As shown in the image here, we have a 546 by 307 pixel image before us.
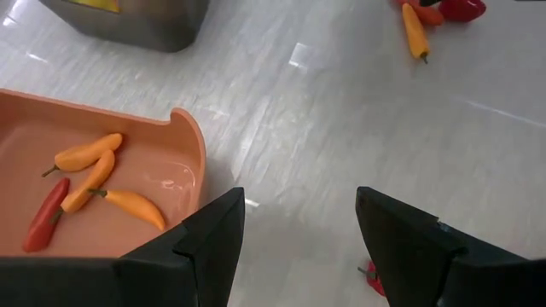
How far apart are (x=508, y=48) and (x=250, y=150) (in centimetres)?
26.9

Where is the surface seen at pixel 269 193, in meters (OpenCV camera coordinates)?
(-0.005, 0.030, 0.229)

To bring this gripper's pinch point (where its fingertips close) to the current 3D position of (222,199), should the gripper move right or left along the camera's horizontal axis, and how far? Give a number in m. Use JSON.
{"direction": "left", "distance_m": 0.028}

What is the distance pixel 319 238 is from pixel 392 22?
218 mm

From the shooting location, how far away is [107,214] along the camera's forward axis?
0.22 m

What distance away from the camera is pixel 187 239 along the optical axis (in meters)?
0.07

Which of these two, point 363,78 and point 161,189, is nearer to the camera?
point 161,189

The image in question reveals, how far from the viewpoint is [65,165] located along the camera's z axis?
0.22 m

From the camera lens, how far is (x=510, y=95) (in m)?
0.26

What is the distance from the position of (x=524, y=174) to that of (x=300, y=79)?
212mm

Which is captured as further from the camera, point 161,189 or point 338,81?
point 338,81

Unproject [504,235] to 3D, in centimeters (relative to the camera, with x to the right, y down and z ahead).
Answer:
(19.0, 6.6, 22.6)

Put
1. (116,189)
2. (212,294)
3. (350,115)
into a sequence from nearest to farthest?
(212,294)
(116,189)
(350,115)

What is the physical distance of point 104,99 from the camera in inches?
9.55

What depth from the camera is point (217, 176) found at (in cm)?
23.0

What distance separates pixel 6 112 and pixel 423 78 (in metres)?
0.35

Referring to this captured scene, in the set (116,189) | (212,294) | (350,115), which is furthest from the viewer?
(350,115)

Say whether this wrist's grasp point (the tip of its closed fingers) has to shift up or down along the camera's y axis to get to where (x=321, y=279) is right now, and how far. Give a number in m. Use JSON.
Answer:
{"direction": "down", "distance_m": 0.077}

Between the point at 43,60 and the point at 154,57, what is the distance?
3.98 inches

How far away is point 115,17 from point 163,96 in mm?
68

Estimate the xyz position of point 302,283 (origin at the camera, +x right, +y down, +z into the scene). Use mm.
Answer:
(21, 99, 214)

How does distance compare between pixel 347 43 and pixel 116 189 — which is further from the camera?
pixel 347 43

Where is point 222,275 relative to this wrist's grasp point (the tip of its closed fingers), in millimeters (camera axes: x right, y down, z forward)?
(-25, 15, -31)

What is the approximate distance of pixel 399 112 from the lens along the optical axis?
0.25 m

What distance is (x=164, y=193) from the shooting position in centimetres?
22.2

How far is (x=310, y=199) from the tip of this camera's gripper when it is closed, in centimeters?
12.1

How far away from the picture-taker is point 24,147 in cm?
22.6
